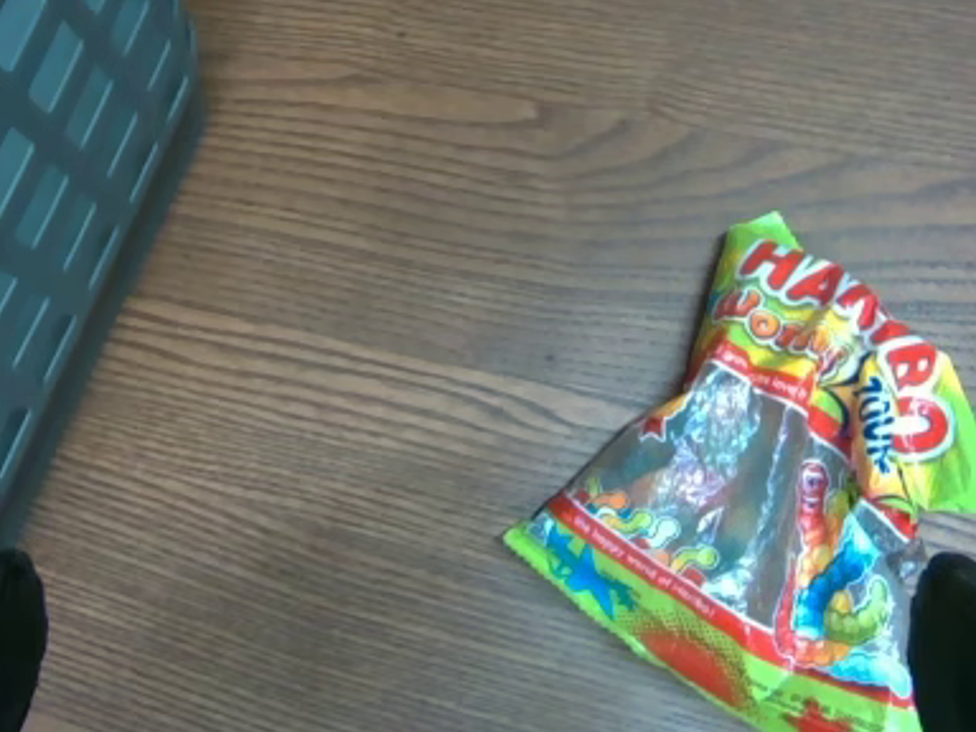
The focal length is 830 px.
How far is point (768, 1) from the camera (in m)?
0.37
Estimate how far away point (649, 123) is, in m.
0.35
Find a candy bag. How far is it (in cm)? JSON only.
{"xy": [725, 542], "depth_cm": 26.6}
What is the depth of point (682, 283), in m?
0.33
